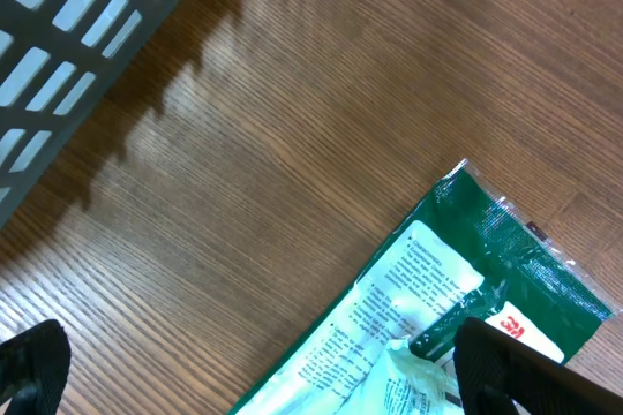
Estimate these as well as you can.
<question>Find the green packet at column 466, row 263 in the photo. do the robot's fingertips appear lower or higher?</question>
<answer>Lower</answer>
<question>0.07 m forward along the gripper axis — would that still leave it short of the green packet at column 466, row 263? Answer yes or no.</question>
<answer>Yes</answer>
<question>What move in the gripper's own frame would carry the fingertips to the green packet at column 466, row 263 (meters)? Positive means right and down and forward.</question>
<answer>[0.120, 0.054, 0.114]</answer>
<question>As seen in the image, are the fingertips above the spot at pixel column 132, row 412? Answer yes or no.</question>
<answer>Yes</answer>
